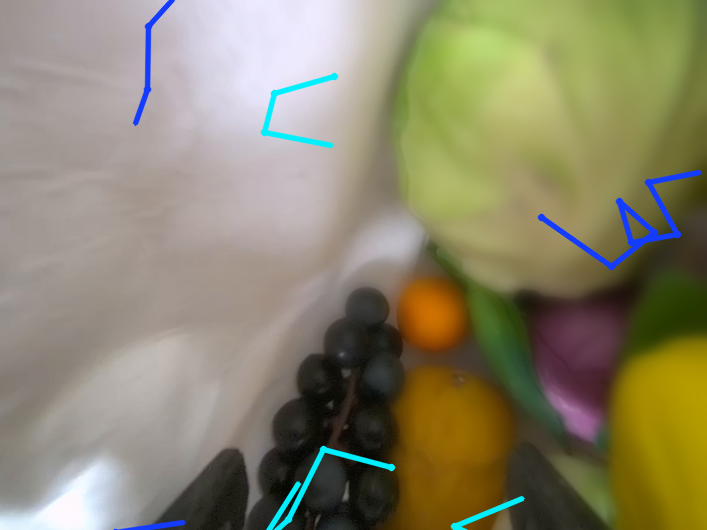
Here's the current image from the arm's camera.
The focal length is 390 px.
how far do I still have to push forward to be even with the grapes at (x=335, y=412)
Roughly 4.5 centimetres

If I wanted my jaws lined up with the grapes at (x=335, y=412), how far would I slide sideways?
Left: 1.5 centimetres

